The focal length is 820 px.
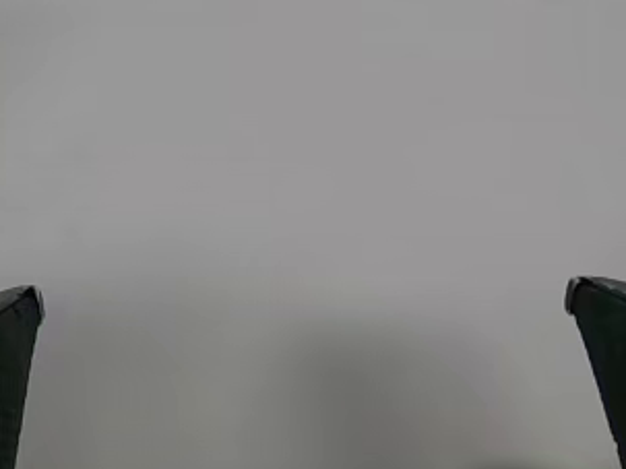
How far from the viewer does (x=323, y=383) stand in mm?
163

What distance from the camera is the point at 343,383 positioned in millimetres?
163

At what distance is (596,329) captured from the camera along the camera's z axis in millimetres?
102

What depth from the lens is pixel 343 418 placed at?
15.9 cm

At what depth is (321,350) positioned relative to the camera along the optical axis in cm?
16.7

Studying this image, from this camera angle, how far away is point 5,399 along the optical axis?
3.40 inches

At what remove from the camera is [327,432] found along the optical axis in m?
0.157
